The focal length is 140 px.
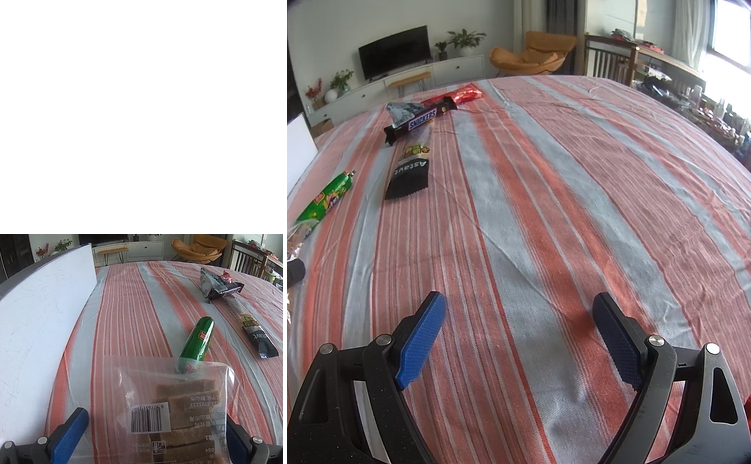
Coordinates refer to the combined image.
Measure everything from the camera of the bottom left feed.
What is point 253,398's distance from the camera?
0.105 metres

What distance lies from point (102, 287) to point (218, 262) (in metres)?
2.530

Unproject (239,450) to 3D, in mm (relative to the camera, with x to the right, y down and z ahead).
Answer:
(57, 58, 54)

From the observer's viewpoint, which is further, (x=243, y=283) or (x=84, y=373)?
(x=243, y=283)

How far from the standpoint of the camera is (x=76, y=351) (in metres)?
0.155

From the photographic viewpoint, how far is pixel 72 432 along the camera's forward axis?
7.5cm

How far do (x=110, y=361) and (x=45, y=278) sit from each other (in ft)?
0.367

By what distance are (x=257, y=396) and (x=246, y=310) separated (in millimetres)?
186

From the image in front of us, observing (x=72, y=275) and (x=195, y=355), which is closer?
(x=195, y=355)

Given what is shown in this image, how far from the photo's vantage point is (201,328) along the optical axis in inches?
5.59

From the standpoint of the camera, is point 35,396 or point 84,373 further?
point 84,373

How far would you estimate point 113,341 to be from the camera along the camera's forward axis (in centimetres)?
16.2

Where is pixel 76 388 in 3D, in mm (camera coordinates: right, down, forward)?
(-62, 35, 122)

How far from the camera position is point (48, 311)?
0.395 feet

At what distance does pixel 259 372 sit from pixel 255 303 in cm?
21.9

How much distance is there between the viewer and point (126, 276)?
1.021ft

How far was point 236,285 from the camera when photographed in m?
0.221
